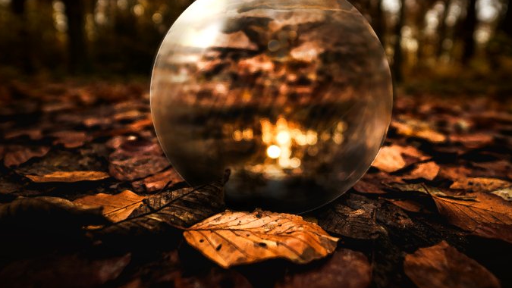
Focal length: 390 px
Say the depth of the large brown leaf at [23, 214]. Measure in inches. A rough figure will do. About 5 in.
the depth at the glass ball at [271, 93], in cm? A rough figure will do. Roughly 13 cm from the viewpoint.
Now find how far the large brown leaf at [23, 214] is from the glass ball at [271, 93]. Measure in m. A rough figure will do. Somewhere around 0.09 m.
